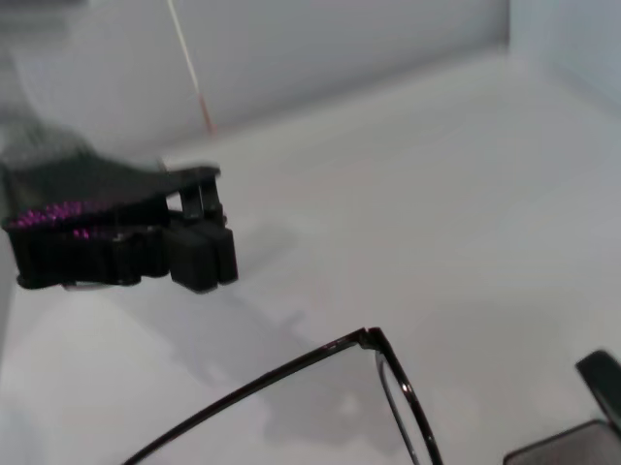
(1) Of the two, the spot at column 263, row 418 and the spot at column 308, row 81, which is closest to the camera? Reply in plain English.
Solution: Of the two, the spot at column 263, row 418 and the spot at column 308, row 81, the one nearest the camera is the spot at column 263, row 418.
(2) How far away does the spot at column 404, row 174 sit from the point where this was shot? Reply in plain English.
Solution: Relative to the camera, the spot at column 404, row 174 sits at a depth of 66.4 centimetres.
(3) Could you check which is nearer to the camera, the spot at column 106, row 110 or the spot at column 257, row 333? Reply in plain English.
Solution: Between the spot at column 106, row 110 and the spot at column 257, row 333, the one closer to the camera is the spot at column 257, row 333.
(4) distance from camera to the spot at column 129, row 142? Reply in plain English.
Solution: The spot at column 129, row 142 sits 75.8 centimetres from the camera.
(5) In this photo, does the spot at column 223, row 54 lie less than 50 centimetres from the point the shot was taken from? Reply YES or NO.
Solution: NO.
